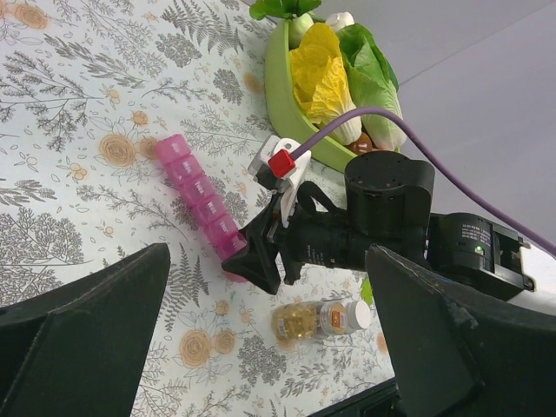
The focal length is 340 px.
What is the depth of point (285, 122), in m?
0.550
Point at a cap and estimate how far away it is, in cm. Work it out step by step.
Position in the image: (360, 316)
Edge pixels: (357, 300), (361, 329)
Size in the image = sqrt((361 - 357)^2 + (329 - 300)^2) = 29 px
True size ≈ 3.7 cm
Distance from the camera = focal length * true size / size in the image = 340 * 3.7 / 29 = 43.4 cm
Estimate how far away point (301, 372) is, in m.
0.481
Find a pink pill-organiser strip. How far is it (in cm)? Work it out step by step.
Position in the image: (182, 167)
Edge pixels: (185, 204), (214, 187)
Size in the image = sqrt((214 - 185)^2 + (204 - 187)^2) = 34 px
True size ≈ 4.2 cm
Distance from the camera = focal length * true size / size in the image = 340 * 4.2 / 34 = 42.0 cm
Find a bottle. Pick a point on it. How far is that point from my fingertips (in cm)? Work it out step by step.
Where the fingertips would meet: at (268, 252), depth ≈ 14.9 cm
Bottle: at (309, 319), depth ≈ 42.9 cm
Forward = object depth - fingertip depth = 42.9 - 14.9 = 28.0 cm
Right of the fingertips ≈ 5.0 cm
Down from the fingertips ≈ 11.8 cm
Distance = sqrt(forward^2 + right^2 + down^2) = sqrt(28.0^2 + 5.0^2 + 11.8^2) = 30.8 cm
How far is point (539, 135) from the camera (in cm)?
73.1
